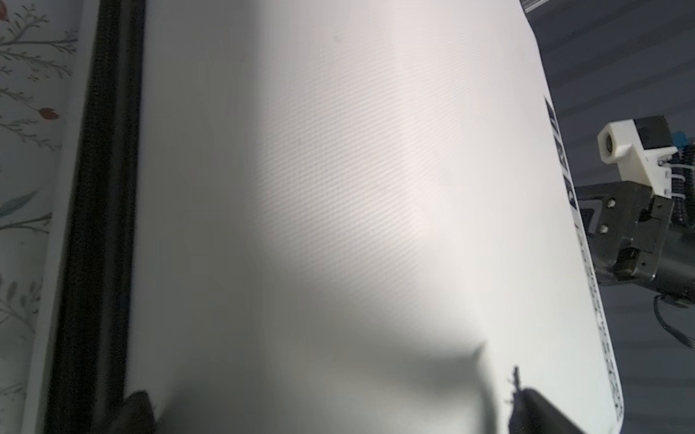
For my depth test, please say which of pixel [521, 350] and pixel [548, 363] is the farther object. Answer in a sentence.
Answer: Pixel [548, 363] is further.
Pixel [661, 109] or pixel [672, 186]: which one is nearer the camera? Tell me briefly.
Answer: pixel [672, 186]
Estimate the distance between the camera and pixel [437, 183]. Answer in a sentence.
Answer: Its depth is about 10 centimetres.
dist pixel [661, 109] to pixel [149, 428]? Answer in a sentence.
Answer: I get 80 centimetres.
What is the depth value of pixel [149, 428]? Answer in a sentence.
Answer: Its depth is about 9 centimetres.
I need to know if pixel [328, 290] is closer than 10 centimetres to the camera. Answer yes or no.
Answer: Yes
